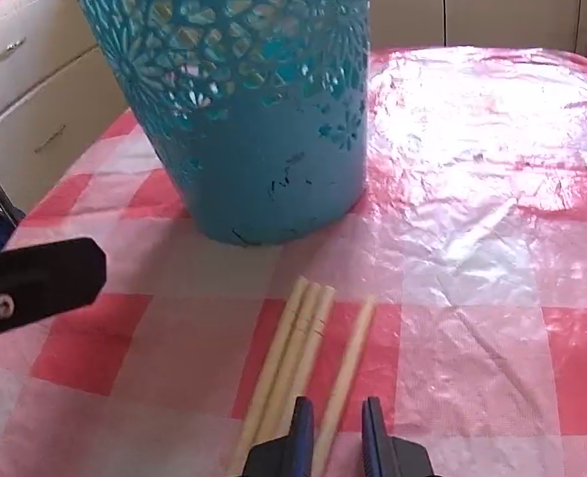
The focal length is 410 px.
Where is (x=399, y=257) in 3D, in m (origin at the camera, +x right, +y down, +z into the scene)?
(0.046, 0.008, 0.174)

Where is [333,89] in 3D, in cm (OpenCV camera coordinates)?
(1.5, -6.1, 15.7)

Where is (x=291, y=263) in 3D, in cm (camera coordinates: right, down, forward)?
(-0.1, 1.1, 18.4)

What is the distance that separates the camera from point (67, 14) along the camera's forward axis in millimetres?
1074

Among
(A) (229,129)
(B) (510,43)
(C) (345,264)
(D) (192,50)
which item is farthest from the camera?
(B) (510,43)

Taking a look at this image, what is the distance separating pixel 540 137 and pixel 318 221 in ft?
0.530

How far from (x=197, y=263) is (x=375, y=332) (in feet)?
0.314

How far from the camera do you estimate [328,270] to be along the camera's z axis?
0.177 m

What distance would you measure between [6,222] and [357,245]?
71.3 cm

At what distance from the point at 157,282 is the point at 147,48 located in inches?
4.37

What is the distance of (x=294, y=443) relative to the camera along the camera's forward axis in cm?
9.1

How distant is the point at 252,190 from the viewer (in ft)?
0.568

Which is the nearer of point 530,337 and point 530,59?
point 530,337

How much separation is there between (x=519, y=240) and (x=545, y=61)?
270 mm

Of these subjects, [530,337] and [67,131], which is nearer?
[530,337]

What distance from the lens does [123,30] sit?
125mm

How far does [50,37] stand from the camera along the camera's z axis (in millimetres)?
1041

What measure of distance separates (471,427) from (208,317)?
0.372 ft

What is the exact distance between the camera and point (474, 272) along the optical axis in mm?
159

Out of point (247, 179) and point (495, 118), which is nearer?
point (247, 179)

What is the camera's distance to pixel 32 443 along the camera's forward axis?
13.5 centimetres

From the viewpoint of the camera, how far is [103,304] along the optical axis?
0.190 m

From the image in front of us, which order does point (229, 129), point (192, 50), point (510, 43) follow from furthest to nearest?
point (510, 43), point (229, 129), point (192, 50)
